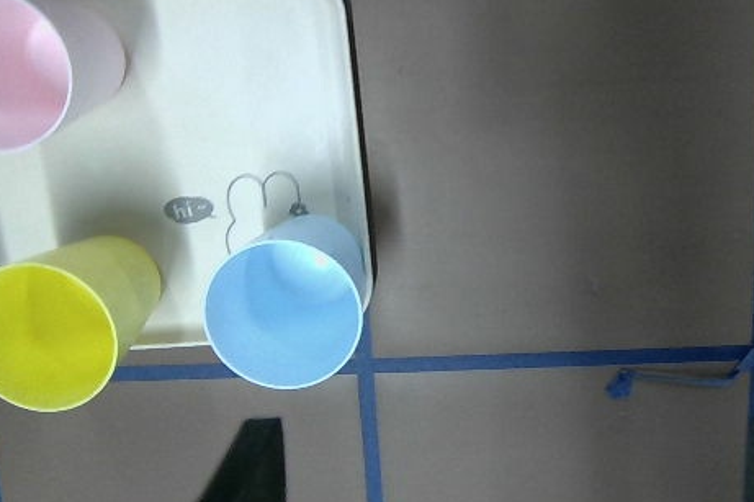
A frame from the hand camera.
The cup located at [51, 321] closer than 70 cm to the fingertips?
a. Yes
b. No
a
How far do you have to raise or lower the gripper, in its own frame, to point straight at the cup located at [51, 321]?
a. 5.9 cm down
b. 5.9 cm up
a
